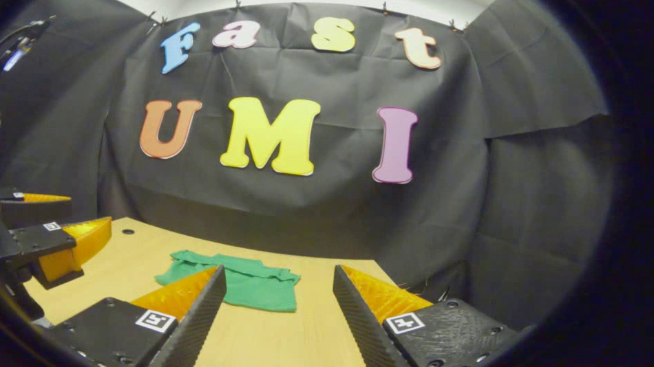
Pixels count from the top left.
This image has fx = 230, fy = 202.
the spot at pixel (277,240) depth (from camera) (centimetres) ... 80.0
camera-to-spot at pixel (246,120) distance (centimetres) ... 76.6
3D dist the spot at pixel (118,157) to the spot at pixel (253,267) (centimetres) ... 86.4
sensor-to-spot at pixel (432,253) distance (centimetres) ... 76.1
the spot at pixel (111,201) depth value (centimetres) ... 68.5
the spot at pixel (253,267) z distance from camera (centimetres) ... 64.1
viewer distance to the spot at pixel (118,157) (centimetres) ... 67.2
true distance the spot at pixel (277,240) to the spot at pixel (111,201) (centimetres) ... 88.1
